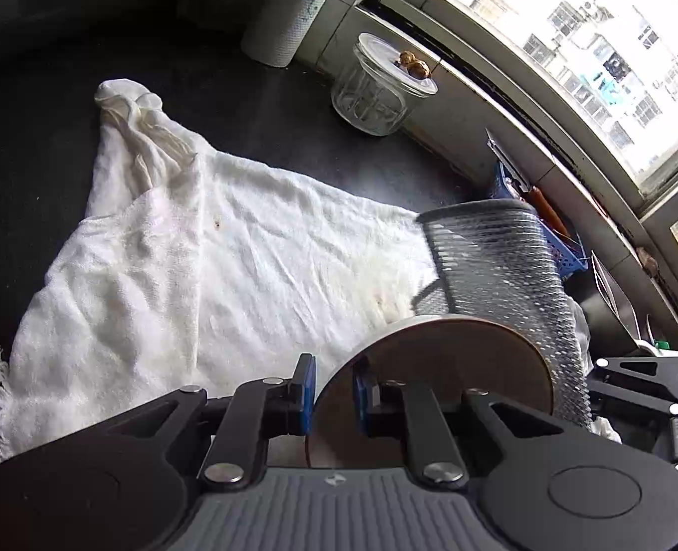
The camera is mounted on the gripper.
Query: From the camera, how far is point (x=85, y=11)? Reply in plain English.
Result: I'd estimate 199 millimeters.
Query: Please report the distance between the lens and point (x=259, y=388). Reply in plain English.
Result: About 99 millimeters.
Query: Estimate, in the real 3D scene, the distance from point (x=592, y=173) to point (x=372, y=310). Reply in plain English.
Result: That's roughly 437 millimeters.
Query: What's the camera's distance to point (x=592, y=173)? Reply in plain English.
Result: Estimated at 440 millimeters.
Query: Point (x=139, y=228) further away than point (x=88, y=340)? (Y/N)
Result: Y
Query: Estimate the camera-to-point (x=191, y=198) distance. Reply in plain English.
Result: Depth: 204 millimeters.
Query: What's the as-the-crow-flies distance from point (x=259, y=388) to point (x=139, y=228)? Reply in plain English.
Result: That's roughly 128 millimeters.
